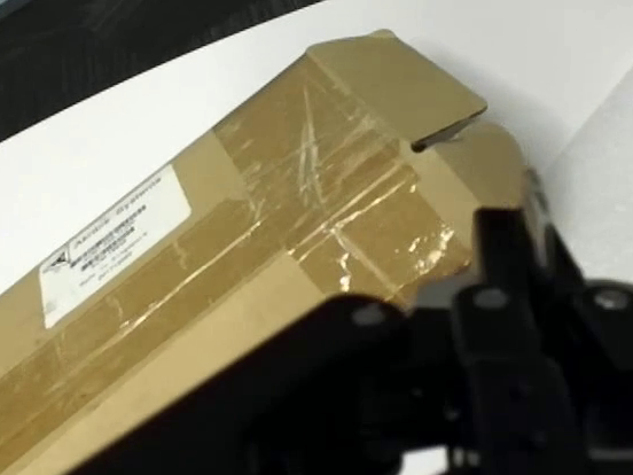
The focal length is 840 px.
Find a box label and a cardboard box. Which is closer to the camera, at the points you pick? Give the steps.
Box label: pixel (132, 226), depth ≈ 36.6 cm
Cardboard box: pixel (311, 207), depth ≈ 30.5 cm
Comparison: 30.5 < 36.6
Answer: cardboard box
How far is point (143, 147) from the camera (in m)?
0.485
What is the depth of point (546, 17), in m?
0.400
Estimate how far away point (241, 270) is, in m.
0.302
